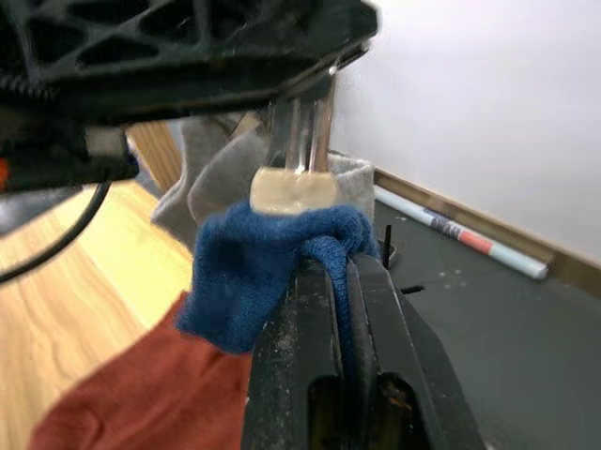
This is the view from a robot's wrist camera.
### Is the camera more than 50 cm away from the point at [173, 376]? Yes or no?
No

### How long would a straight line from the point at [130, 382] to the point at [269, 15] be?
Approx. 31.1 cm

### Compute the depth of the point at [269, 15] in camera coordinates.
Approx. 8.0 cm

